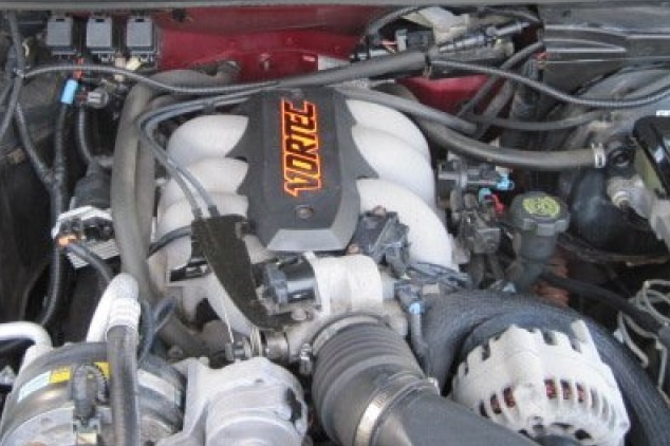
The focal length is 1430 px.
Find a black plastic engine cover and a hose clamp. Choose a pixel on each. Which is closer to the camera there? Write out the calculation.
Black plastic engine cover: at (302, 171), depth ≈ 147.7 cm
Hose clamp: at (382, 407), depth ≈ 120.7 cm
Compare the depths: 120.7 < 147.7
Answer: hose clamp
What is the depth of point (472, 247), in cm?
151.7
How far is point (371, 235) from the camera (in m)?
1.419
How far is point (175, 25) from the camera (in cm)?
166.1
